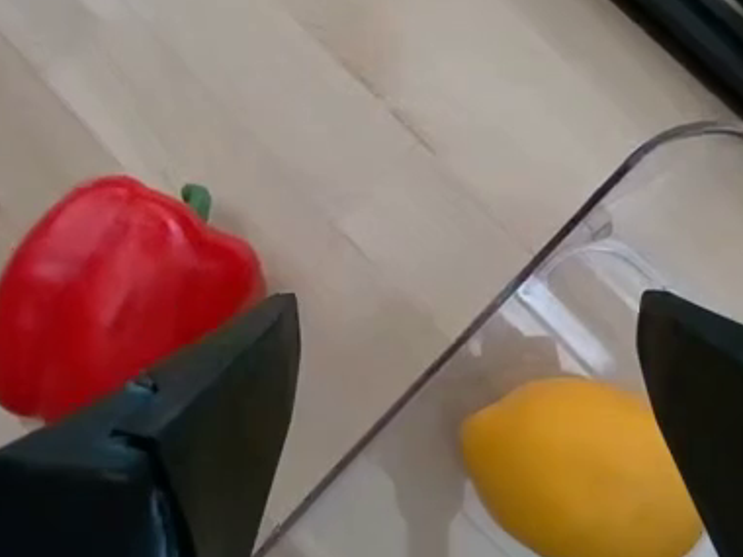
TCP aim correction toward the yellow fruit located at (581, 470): Right by 4.1 cm / down by 7.5 cm.
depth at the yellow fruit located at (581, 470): 18.4 cm.
